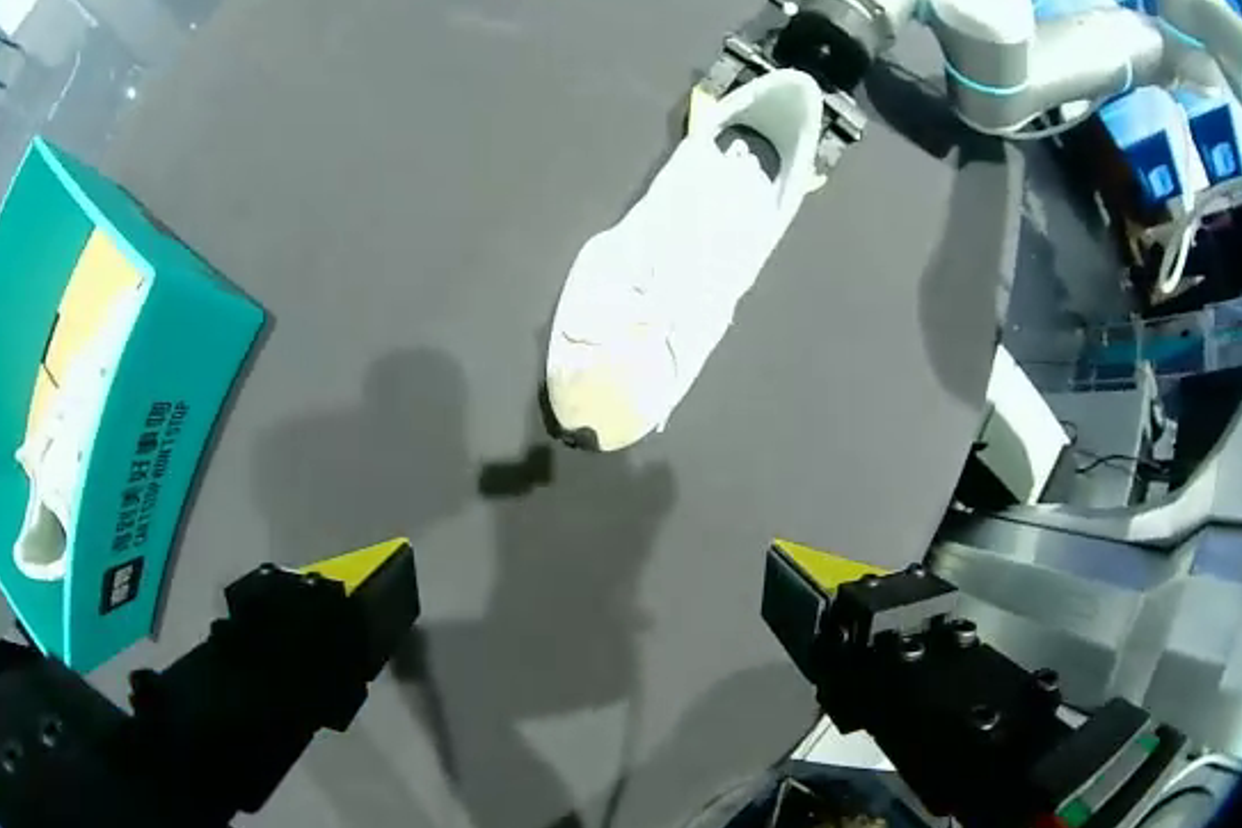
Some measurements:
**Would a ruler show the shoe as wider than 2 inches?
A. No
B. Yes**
B. Yes

